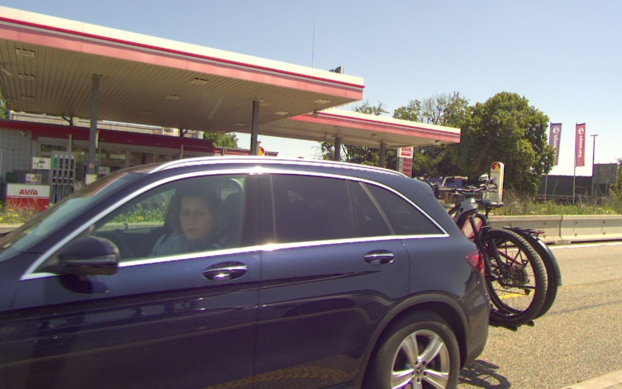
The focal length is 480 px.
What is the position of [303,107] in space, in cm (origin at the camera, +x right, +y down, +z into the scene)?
(-37, -371, 2139)

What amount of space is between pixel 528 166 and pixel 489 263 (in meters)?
48.8

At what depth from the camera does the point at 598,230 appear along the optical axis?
599 inches

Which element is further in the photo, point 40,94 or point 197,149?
point 197,149

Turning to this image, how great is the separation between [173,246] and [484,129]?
47.9 metres

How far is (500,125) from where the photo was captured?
44733 millimetres

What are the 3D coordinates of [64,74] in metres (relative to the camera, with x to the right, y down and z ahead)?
(-8.80, -4.11, 17.05)

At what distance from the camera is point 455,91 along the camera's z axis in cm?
6684

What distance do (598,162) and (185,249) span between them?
57.2 m

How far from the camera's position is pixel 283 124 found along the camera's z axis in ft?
89.3

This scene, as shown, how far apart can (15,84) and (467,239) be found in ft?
68.3

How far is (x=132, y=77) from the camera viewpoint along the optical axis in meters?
17.0

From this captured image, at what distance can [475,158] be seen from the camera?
49.0 meters

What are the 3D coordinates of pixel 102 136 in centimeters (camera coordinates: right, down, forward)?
(-1166, -311, 2686)

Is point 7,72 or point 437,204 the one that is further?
point 7,72

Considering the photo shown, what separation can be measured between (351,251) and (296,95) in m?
16.6

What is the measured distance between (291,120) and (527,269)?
2238cm

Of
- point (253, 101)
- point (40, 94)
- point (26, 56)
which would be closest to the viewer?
point (26, 56)

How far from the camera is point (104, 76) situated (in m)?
17.1

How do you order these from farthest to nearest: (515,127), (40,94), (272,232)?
(515,127) → (40,94) → (272,232)

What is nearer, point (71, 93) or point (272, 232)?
point (272, 232)

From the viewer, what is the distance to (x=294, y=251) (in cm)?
313

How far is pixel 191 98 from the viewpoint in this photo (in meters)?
20.3
